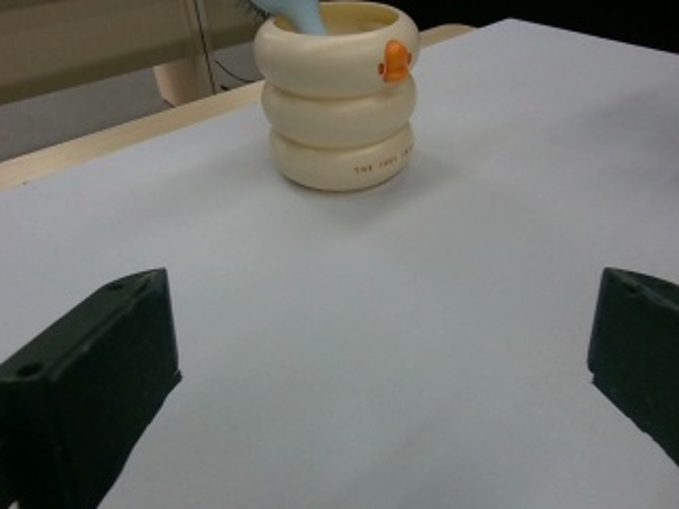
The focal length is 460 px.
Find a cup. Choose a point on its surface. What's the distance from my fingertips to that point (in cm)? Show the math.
Where the fingertips would meet: at (384, 285), depth: about 11.4 cm
Cup: at (342, 96), depth: about 26.7 cm
Forward = object depth - fingertip depth = 26.7 - 11.4 = 15.3 cm
Right of the fingertips: about -1.1 cm
Down from the fingertips: about -9.9 cm
Total distance = sqrt(forward^2 + right^2 + down^2) = sqrt(15.3^2 + (-1.1)^2 + (-9.9)^2) = 18.3 cm
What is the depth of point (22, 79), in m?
1.35
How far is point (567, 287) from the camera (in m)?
0.24
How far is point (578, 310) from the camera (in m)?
0.23
